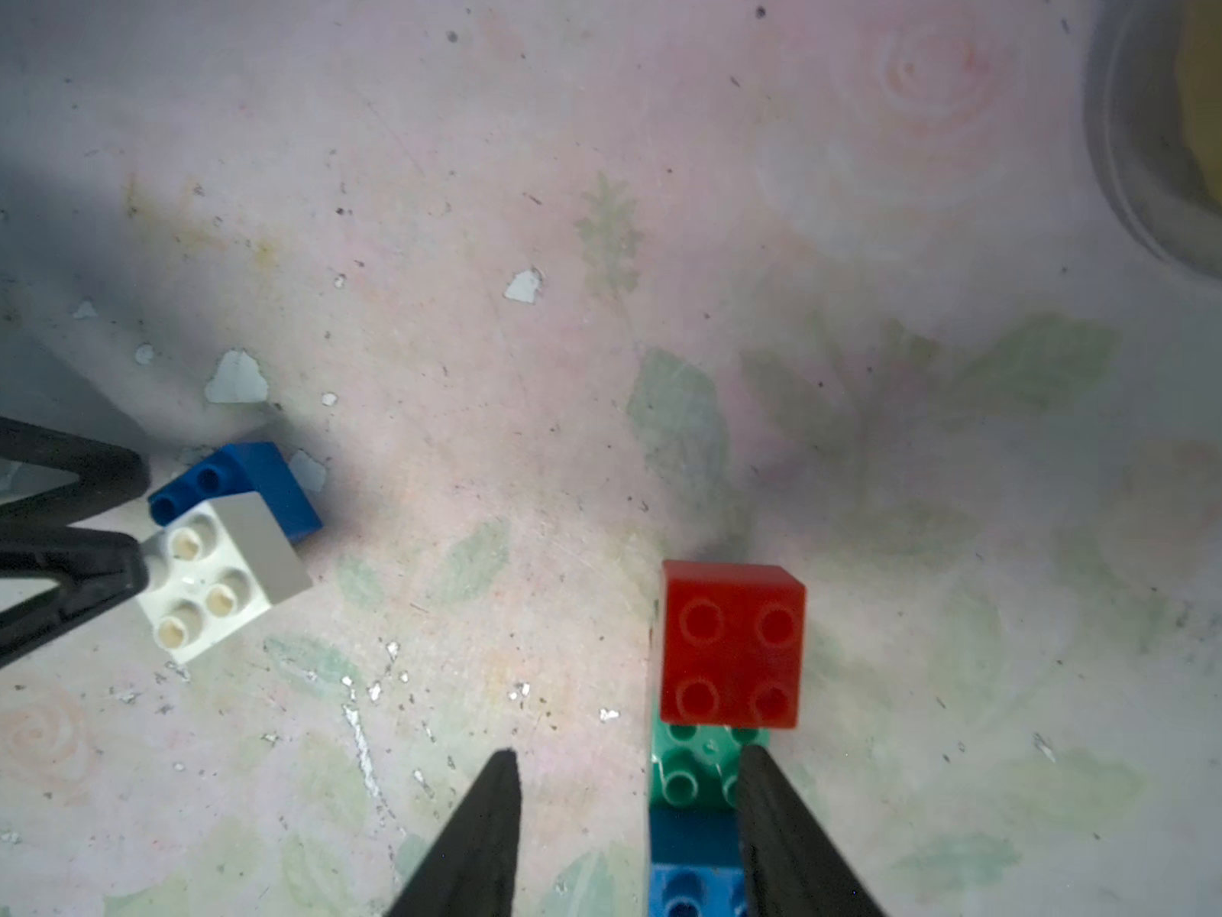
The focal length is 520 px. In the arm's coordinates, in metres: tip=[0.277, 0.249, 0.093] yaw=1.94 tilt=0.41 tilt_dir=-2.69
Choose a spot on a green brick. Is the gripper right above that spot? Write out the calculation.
Green brick: pixel (693, 753)
Spot straight below the gripper: (625, 616)
Gap right in the picture: about 0.019 m
Gap up in the picture: about -0.021 m
Picture right, in the arm's axes = (cos(yaw), sin(yaw)) = (cos(1.94), sin(1.94)) = (-0.361, 0.933)
Picture up, in the arm's axes = (-sin(yaw), cos(yaw)) = (-0.933, -0.361)
Move = gap right * picture right + gap up * picture up = 0.019 * (-0.361, 0.933) + (-0.021) * (-0.933, -0.361) = (0.013, 0.025) m
Target = tip + move = (0.277, 0.249) + (0.013, 0.025) = (0.290, 0.274) m
Distance to move = sqrt(0.013^2 + 0.025^2) = 0.028 m
Lined up (within 0.02 m)? 0.028 >= 0.02, so no
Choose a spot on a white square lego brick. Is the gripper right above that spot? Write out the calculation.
White square lego brick: pixel (224, 568)
Spot straight below the gripper: (625, 616)
Gap right in the picture: about -0.110 m
Gap up in the picture: about 0.023 m
Picture right, in the arm's axes = (cos(yaw), sin(yaw)) = (cos(1.94), sin(1.94)) = (-0.361, 0.933)
Picture up, in the arm's axes = (-sin(yaw), cos(yaw)) = (-0.933, -0.361)
Move = gap right * picture right + gap up * picture up = -0.110 * (-0.361, 0.933) + 0.023 * (-0.933, -0.361) = (0.018, -0.111) m
Target = tip + move = (0.277, 0.249) + (0.018, -0.111) = (0.295, 0.138) m
Distance to move = sqrt(0.018^2 + (-0.111)^2) = 0.112 m
Lined up (within 0.02 m)? 0.112 >= 0.02, so no
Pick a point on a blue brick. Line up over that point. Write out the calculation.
Blue brick: pixel (245, 466)
Spot straight below the gripper: (625, 616)
Gap right in the picture: about -0.117 m
Gap up in the picture: about 0.049 m
Picture right, in the arm's axes = (cos(yaw), sin(yaw)) = (cos(1.94), sin(1.94)) = (-0.361, 0.933)
Picture up, in the arm's axes = (-sin(yaw), cos(yaw)) = (-0.933, -0.361)
Move = gap right * picture right + gap up * picture up = -0.117 * (-0.361, 0.933) + 0.049 * (-0.933, -0.361) = (-0.003, -0.127) m
Target = tip + move = (0.277, 0.249) + (-0.003, -0.127) = (0.274, 0.122) m
Distance to move = sqrt((-0.003)^2 + (-0.127)^2) = 0.127 m
Lined up before the move (within 0.02 m)? 0.127 >= 0.02, so no
